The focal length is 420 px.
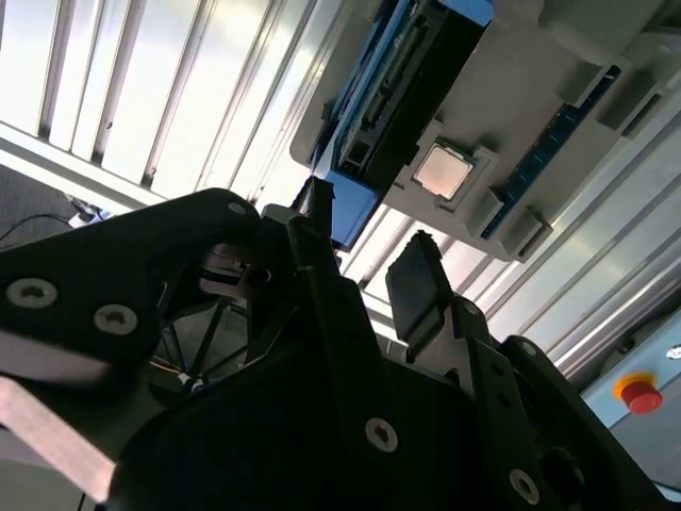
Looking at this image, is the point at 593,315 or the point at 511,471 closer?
the point at 511,471

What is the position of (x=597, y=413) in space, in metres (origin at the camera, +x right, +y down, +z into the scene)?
(0.252, 0.155, 0.406)

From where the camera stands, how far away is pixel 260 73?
11.45 inches

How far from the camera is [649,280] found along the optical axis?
1.220ft

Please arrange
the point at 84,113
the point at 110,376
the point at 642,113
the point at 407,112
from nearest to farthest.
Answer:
the point at 110,376 → the point at 407,112 → the point at 642,113 → the point at 84,113

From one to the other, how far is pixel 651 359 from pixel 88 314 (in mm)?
447

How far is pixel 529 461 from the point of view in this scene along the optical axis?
0.238 ft

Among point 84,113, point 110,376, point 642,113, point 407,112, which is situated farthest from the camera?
point 84,113

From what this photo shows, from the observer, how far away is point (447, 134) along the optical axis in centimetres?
29.8

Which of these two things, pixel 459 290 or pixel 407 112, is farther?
pixel 459 290

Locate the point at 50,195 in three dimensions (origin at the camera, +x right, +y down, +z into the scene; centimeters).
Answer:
(-86.4, -17.5, 125.4)

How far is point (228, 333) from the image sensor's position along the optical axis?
151.8cm

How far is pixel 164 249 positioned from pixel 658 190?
37.7cm

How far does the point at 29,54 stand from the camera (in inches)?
11.31

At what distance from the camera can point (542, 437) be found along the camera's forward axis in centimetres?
9.9

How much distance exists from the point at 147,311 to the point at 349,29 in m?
0.253

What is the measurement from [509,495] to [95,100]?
0.346 metres

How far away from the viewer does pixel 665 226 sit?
34.3 cm

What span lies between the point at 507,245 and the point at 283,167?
0.609ft

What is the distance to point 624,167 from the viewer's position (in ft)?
1.042

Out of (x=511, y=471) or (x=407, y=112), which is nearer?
(x=511, y=471)

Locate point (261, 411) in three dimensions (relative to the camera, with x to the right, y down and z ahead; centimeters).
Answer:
(-1.2, 2.5, 6.7)

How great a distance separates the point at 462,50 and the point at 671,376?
15.58 inches
